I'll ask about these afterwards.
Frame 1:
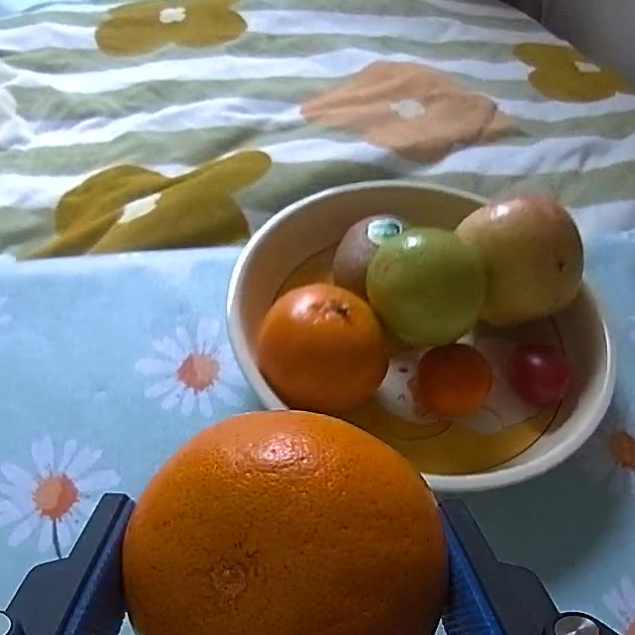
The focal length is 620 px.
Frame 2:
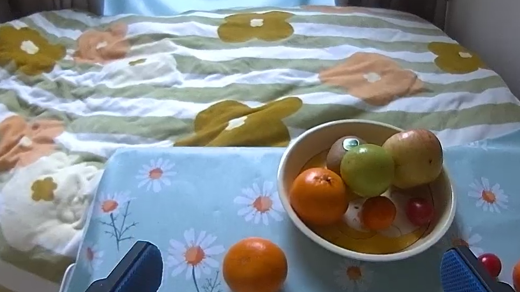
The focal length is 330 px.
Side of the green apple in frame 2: right.
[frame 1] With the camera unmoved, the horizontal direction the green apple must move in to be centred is left.
